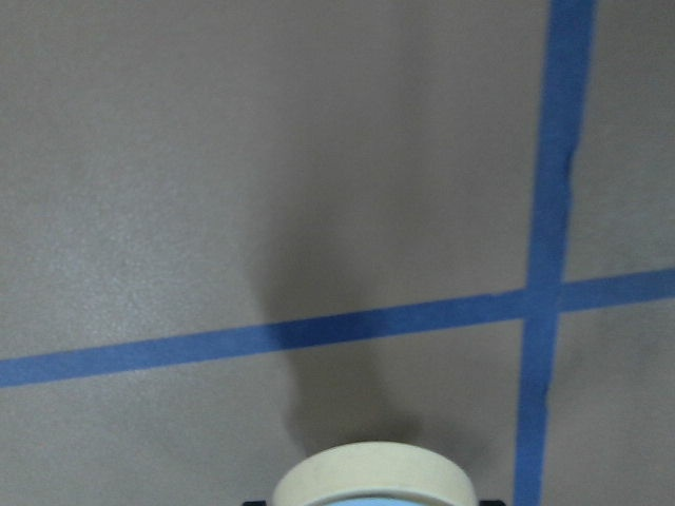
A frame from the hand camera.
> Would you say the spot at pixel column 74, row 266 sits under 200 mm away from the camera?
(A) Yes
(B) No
A
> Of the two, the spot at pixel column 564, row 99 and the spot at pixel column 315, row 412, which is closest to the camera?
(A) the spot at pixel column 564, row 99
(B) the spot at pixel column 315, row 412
A
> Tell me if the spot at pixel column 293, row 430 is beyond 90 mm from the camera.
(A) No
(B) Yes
B
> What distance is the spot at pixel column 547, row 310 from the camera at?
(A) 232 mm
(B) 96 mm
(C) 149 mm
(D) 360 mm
C
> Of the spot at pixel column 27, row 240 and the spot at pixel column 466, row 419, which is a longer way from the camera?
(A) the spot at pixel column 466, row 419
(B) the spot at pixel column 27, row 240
A
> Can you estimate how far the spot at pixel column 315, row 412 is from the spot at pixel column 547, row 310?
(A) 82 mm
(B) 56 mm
A
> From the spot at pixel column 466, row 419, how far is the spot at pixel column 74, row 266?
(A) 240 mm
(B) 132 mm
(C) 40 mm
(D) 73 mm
B
